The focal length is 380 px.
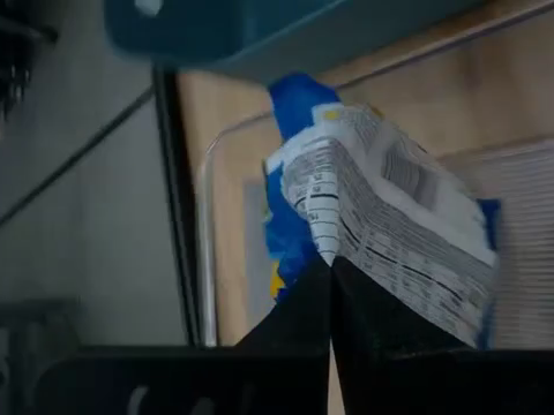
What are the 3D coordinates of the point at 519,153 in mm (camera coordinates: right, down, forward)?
(126, -28, 186)

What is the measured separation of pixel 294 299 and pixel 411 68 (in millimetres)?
202

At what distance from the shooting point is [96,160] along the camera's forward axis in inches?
83.29

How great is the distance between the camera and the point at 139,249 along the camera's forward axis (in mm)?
1806

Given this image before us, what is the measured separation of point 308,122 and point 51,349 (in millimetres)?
2437

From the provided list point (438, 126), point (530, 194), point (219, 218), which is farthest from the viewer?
point (219, 218)

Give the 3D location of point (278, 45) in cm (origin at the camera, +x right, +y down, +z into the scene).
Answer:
(0.1, -9.5, 21.9)

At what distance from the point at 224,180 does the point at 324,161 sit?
0.732 feet

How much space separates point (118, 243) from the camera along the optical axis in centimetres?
191.8

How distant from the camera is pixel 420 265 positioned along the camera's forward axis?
141mm

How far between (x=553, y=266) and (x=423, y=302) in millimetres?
87

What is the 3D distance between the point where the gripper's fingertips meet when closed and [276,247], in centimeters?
2.2

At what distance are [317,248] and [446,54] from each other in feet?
0.562

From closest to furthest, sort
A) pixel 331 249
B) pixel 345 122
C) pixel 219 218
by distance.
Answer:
pixel 331 249
pixel 345 122
pixel 219 218

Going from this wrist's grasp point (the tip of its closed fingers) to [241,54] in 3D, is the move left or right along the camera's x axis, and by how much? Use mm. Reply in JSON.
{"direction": "left", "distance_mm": 38}

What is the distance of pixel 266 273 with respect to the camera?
0.299 metres

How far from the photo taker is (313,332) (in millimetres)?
62

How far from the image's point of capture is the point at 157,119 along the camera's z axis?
1.244 ft

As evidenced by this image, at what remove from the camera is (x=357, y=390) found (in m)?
0.073

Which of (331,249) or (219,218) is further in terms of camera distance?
(219,218)

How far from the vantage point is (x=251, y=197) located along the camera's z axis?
31.2 centimetres

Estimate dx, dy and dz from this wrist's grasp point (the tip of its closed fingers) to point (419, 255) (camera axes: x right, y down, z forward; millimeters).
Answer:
(38, -2, 33)

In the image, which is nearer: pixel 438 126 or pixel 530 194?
pixel 530 194

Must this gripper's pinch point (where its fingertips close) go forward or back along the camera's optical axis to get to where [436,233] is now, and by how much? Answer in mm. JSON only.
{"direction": "forward", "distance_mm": 42}

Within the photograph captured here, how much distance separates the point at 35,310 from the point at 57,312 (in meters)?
0.120

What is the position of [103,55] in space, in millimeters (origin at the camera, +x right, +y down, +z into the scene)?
(-965, -846, 2145)
